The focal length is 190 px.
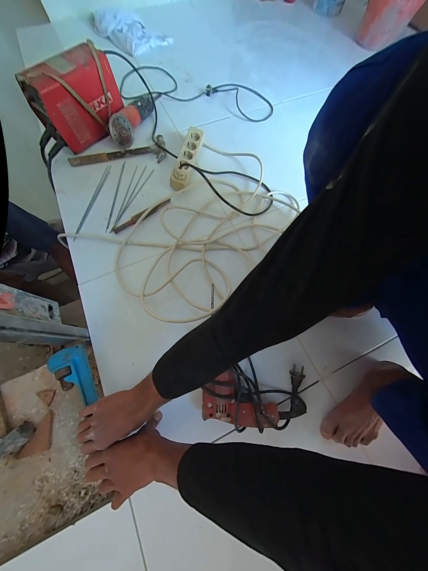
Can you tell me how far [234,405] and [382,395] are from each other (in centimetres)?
29.0

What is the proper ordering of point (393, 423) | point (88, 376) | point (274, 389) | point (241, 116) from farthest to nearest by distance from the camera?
point (241, 116), point (274, 389), point (88, 376), point (393, 423)

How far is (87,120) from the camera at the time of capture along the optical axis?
665 millimetres

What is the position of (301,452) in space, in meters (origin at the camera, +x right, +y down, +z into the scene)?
(0.096, 0.183, 0.204)

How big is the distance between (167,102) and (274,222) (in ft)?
2.47

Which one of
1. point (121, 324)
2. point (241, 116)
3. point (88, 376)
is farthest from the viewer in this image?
point (241, 116)

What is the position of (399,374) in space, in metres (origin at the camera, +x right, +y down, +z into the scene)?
(0.404, 0.193, 0.405)

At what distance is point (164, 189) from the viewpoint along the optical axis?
0.66 metres

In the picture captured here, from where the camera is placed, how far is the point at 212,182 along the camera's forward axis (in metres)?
0.67

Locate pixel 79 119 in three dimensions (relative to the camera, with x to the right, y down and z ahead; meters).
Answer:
(-0.470, -0.582, 0.651)

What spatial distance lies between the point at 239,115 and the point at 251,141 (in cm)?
11.8

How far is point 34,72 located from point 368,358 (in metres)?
1.24

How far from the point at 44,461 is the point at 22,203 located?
85.43 inches

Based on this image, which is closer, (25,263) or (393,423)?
(393,423)

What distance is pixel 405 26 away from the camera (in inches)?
39.40

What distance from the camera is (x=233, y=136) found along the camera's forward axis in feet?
2.77

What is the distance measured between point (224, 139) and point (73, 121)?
0.58m

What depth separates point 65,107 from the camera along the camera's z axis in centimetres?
60.5

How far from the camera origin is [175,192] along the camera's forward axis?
25.31 inches

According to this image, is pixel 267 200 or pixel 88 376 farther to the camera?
pixel 267 200

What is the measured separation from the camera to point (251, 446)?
9.40 inches

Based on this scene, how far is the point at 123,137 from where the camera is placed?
2.276 feet

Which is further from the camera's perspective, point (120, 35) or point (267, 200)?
point (120, 35)
